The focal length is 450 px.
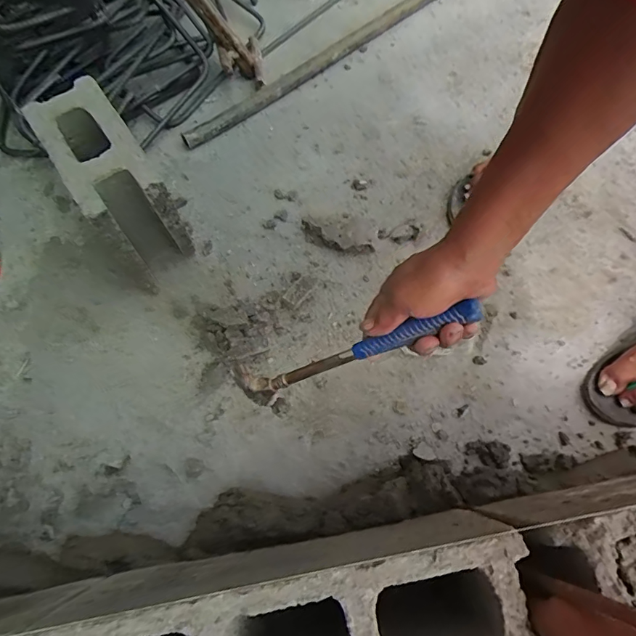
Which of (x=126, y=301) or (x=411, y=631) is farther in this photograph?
(x=126, y=301)

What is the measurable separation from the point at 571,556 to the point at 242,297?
0.513 meters

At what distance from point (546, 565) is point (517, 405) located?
308mm

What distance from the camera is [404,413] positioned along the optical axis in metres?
0.636

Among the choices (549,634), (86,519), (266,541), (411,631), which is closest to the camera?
(549,634)

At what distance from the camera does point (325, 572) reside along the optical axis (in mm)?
342

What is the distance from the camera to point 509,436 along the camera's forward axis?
24.65 inches

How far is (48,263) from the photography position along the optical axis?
2.324ft

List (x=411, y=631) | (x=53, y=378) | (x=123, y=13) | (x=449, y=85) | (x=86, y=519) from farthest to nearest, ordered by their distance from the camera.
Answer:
(x=449, y=85), (x=123, y=13), (x=53, y=378), (x=86, y=519), (x=411, y=631)

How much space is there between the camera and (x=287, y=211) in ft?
2.450

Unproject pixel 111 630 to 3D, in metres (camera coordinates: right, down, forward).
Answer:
(-0.151, 0.228, 0.332)

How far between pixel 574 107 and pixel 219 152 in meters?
0.610

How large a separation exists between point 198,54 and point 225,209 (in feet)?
1.034

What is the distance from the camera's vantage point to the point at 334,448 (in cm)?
62.1

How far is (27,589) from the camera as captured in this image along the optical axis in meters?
0.509

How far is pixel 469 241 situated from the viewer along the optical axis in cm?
36.6

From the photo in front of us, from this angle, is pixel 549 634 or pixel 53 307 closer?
pixel 549 634

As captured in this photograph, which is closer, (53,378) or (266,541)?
(266,541)

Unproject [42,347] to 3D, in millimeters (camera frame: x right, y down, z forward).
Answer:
(-402, 43, 664)

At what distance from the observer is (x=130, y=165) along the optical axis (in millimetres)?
520

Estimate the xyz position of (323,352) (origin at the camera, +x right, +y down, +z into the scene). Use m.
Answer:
(0.008, 0.051, 0.672)

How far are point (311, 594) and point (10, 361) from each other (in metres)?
0.562

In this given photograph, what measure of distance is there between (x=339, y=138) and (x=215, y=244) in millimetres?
292
